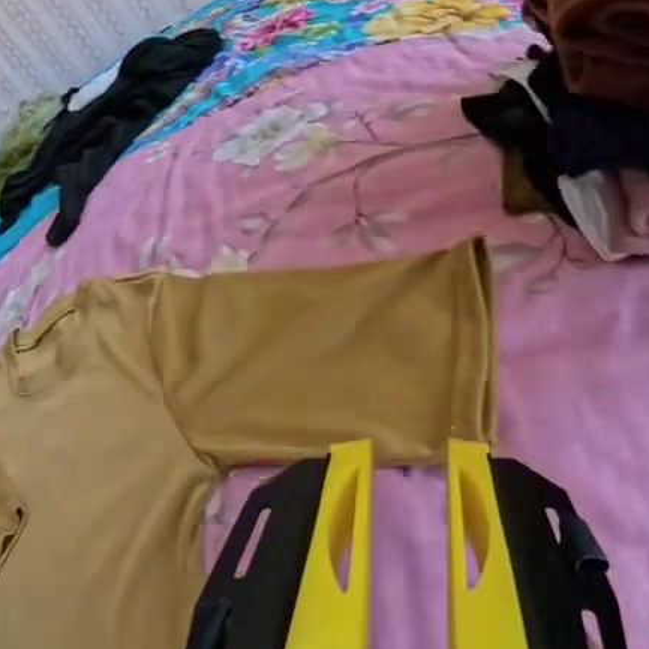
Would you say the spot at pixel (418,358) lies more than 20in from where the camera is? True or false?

false

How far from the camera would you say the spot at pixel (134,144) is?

631mm.

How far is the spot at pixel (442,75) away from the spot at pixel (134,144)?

Roughly 471mm in a straight line.

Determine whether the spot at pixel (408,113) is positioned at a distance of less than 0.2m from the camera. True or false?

false

